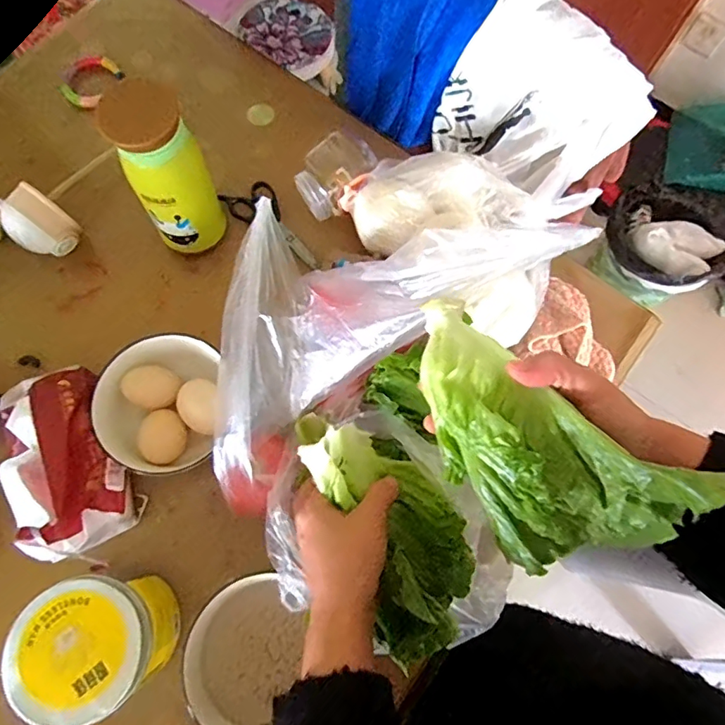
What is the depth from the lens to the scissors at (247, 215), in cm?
58.1
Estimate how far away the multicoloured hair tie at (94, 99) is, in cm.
62.6
